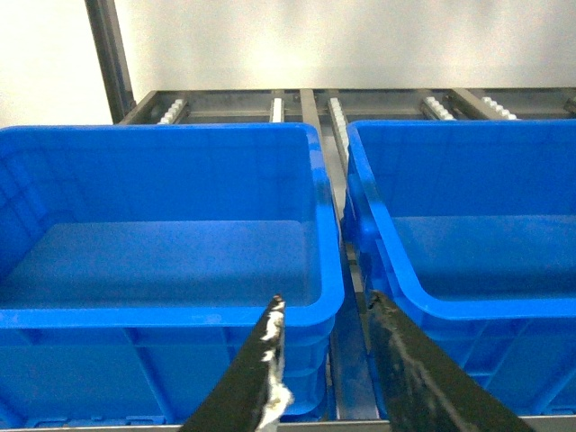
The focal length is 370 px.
distance from camera to the point at x=516, y=228?
A) 55.3 cm
B) 88.2 cm
A
What depth would a depth sensor at the camera report for the point at x=238, y=338?
A) 24.1 cm
B) 15.6 cm
A
Depth comparison between the point at x=336, y=396 and the point at x=149, y=181: which is farther?
A) the point at x=336, y=396
B) the point at x=149, y=181
B
Give me the range from the camera to the point at x=193, y=143.
A) 78.6 cm
B) 48.3 cm
B
For this image, determine the depth of the point at x=518, y=242.
A) 24.3 cm
B) 53.2 cm
C) 5.1 cm
D) 11.1 cm
B
How far are the point at x=149, y=181 and the point at x=336, y=396 from each other?
A) 78.7 cm
B) 37.5 cm
B
Need depth of the point at x=175, y=258 from the camera.
A) 76.9 cm
B) 50.5 cm
B
